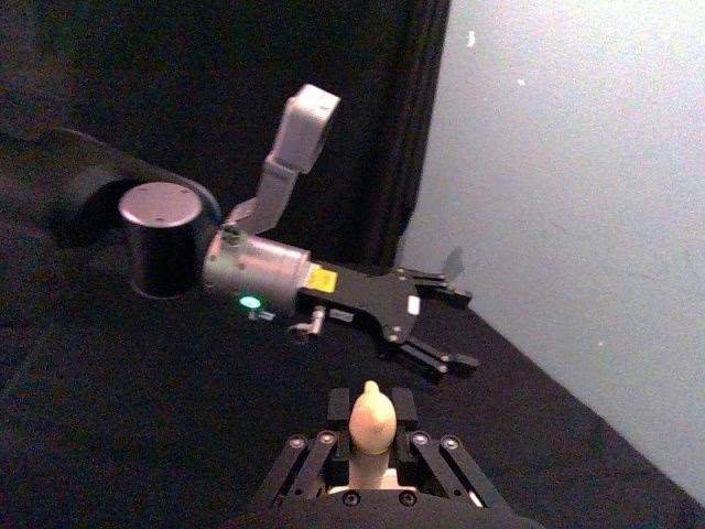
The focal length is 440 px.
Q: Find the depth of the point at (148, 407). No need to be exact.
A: Looks like 371 millimeters.
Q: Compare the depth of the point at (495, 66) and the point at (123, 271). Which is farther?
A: My answer is the point at (495, 66).
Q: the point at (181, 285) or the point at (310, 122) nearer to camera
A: The point at (310, 122) is nearer.
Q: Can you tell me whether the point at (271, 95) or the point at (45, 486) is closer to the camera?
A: That's the point at (45, 486).
